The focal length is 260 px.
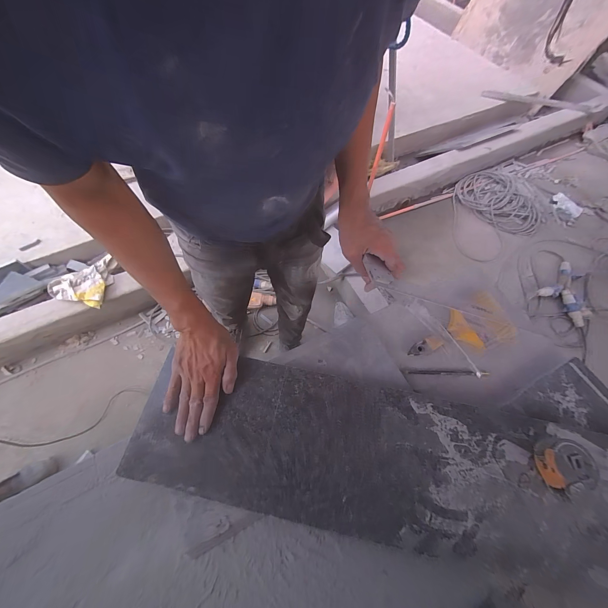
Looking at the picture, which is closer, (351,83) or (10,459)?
(351,83)

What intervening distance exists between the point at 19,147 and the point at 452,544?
2.137ft

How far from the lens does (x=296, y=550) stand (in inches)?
15.69

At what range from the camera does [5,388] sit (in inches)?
47.20

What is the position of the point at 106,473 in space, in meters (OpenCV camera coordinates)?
(-0.324, 0.279, 0.429)

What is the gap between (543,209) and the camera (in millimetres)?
1918

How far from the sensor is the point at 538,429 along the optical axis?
1.457 ft

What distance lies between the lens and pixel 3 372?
1234mm

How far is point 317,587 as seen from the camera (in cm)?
38.7

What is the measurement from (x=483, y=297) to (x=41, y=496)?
0.905m

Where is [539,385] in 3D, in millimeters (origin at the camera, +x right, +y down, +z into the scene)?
(453, 156, 500)

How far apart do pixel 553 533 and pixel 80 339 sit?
176.2 centimetres

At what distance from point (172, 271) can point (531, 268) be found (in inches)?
82.59

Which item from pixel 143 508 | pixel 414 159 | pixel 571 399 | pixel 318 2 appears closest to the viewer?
pixel 318 2

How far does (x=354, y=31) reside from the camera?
17.9cm

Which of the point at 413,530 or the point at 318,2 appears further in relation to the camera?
the point at 413,530

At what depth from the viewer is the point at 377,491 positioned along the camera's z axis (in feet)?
1.299

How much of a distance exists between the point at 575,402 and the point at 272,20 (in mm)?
709

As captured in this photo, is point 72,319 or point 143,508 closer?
point 143,508

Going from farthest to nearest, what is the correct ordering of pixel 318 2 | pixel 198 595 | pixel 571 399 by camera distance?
pixel 571 399 > pixel 198 595 > pixel 318 2

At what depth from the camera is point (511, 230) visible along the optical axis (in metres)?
1.821

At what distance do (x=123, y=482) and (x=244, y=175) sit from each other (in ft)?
1.668

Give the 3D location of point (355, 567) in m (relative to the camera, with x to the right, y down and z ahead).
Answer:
(0.078, 0.400, 0.394)
